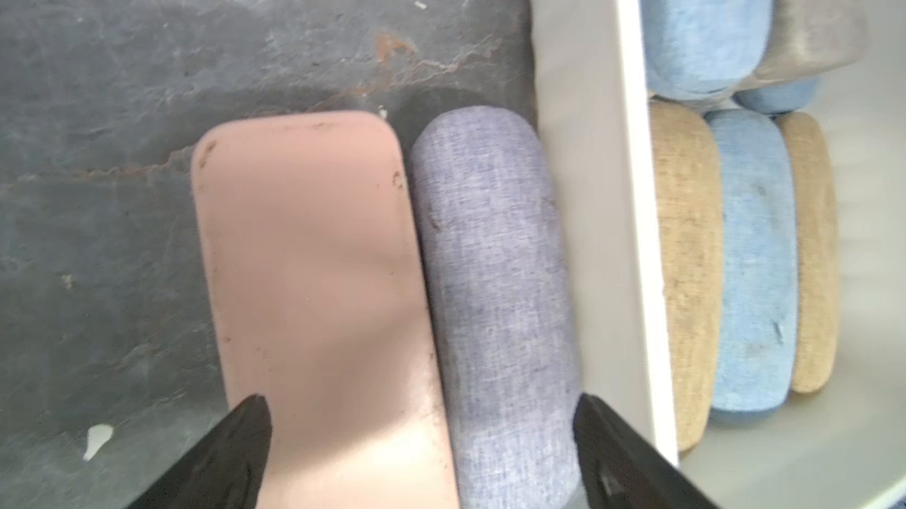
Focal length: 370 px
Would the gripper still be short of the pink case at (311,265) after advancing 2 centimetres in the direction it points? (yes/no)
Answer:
yes
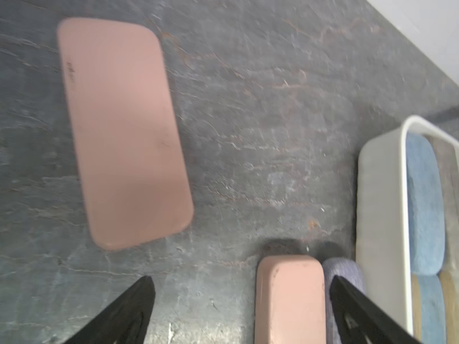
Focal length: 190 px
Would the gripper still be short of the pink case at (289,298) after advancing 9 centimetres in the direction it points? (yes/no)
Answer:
no
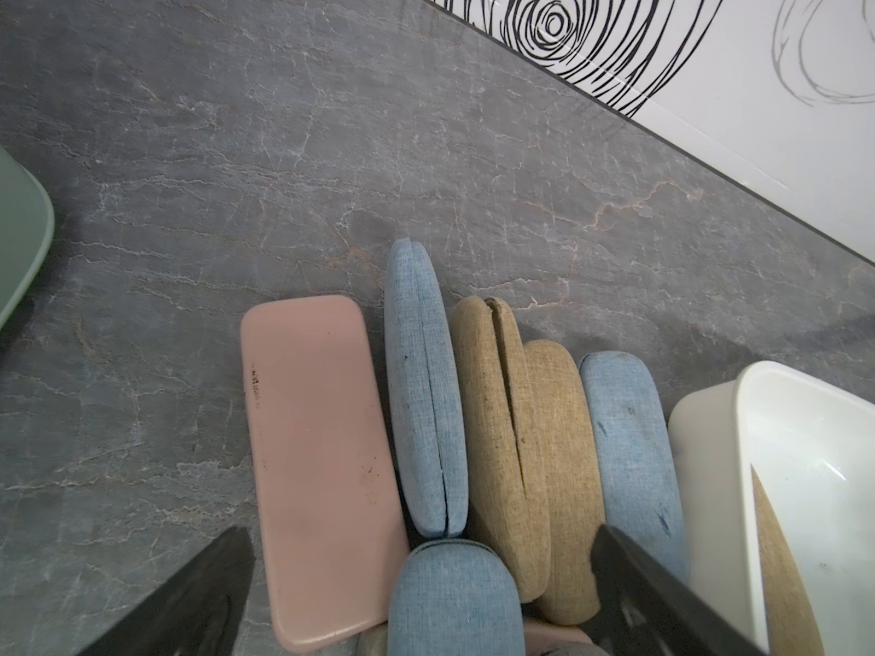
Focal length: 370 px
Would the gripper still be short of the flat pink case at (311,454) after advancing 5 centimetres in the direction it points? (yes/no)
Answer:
yes
